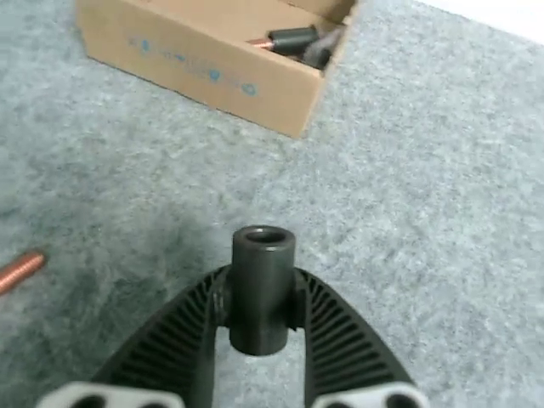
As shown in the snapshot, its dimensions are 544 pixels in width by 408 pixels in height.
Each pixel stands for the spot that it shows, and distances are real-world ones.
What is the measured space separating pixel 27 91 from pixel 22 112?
1.8 centimetres

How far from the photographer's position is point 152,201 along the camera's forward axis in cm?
20.2

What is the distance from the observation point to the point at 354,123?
26.5 centimetres

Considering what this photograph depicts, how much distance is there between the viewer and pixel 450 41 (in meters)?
0.350

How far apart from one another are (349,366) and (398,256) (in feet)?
0.450

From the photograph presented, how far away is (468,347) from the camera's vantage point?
0.189 metres

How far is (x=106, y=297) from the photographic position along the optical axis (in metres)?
0.171

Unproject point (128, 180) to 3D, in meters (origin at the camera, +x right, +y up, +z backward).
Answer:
(-0.082, 0.013, -0.206)

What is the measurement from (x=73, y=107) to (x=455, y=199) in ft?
0.784

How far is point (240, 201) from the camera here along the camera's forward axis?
212 millimetres

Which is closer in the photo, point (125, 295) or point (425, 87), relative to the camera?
point (125, 295)

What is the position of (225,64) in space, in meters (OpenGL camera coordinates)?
(-0.032, 0.080, -0.218)

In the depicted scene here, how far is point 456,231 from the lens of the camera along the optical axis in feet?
0.749

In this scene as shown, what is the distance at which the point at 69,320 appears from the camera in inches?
6.44

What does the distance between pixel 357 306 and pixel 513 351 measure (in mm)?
82

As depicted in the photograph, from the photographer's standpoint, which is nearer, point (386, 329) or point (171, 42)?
point (386, 329)

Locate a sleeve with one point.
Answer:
(263, 285)

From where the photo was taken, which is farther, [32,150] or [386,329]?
[32,150]
